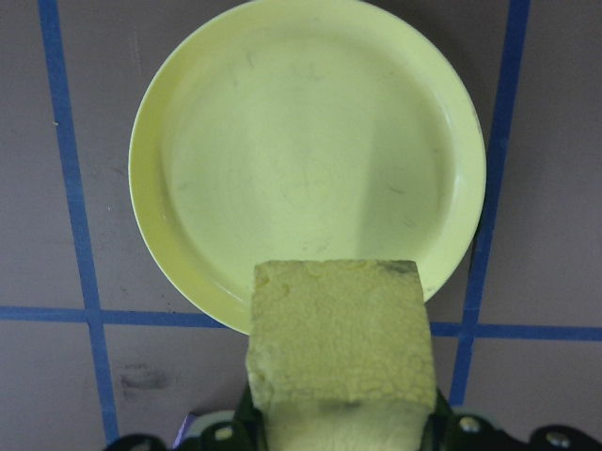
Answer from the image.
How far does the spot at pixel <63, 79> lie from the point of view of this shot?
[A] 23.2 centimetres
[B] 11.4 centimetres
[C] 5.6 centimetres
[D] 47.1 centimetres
A

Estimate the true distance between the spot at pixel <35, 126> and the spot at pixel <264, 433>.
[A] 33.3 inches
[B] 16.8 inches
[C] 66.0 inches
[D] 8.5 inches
D

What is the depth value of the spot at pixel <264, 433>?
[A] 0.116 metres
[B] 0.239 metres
A

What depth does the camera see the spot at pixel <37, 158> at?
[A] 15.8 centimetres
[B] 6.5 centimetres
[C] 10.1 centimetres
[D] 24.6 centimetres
D

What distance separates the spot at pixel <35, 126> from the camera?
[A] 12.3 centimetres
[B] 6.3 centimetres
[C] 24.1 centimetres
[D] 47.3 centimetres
C

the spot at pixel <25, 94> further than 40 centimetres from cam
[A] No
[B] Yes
A

